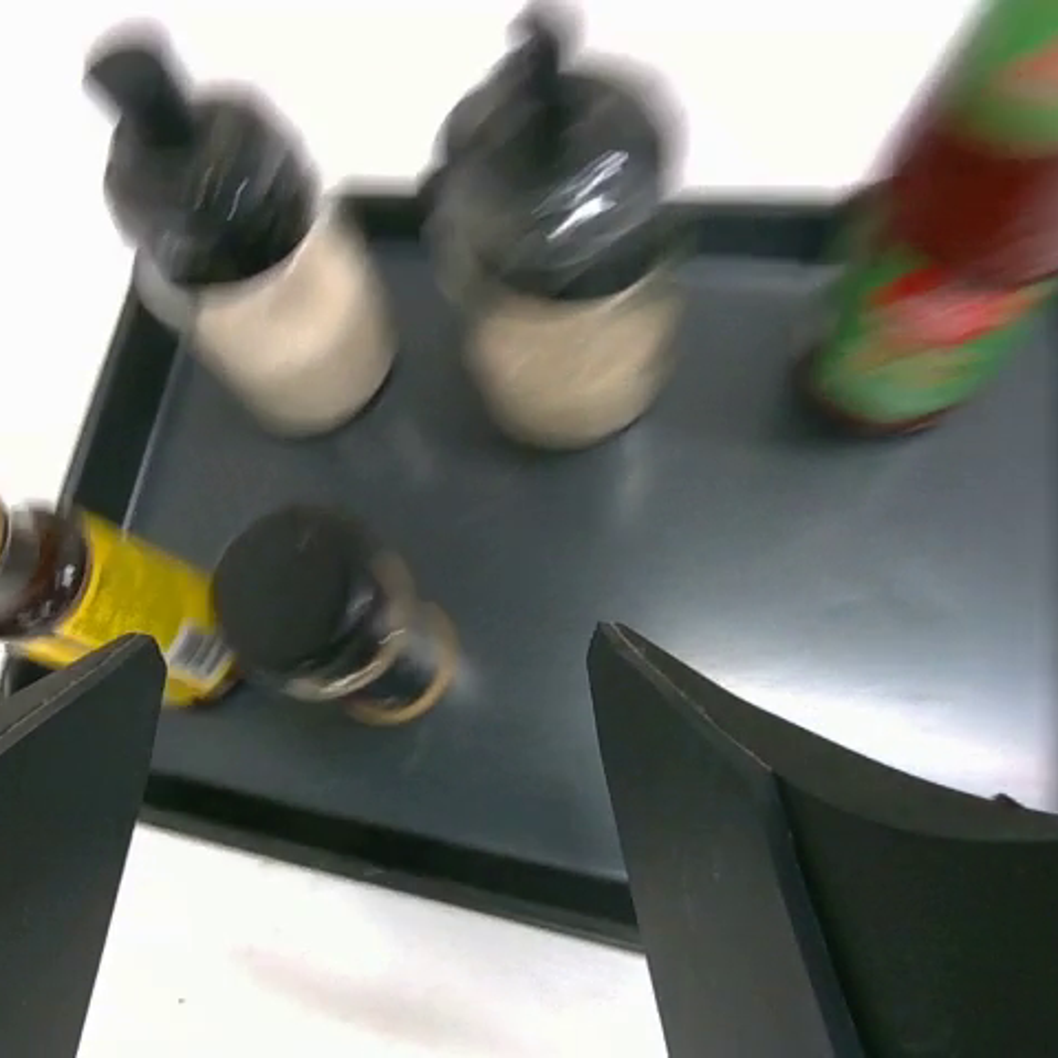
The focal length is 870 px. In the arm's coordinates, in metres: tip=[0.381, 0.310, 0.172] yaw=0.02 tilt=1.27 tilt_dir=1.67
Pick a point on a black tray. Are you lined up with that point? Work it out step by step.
Black tray: pixel (887, 594)
Spot straight below the gripper: (495, 759)
Offset right in the picture ≈ 0.125 m
Offset up in the picture ≈ 0.044 m
Picture right, in the arm's axes = (cos(yaw), sin(yaw)) = (cos(0.02), sin(0.02)) = (1.000, 0.020)
Picture up, in the arm's axes = (-sin(yaw), cos(yaw)) = (-0.020, 1.000)
Move = offset right · picture right + offset up · picture up = 0.125 · (1.000, 0.020) + 0.044 · (-0.020, 1.000) = (0.124, 0.046) m
Target = tip + move = (0.381, 0.310) + (0.124, 0.046) = (0.505, 0.356) m
Distance to move = √(0.124² + 0.046²) = 0.132 m
Lined up (within 0.02 m)? 0.132 ≥ 0.02, so no
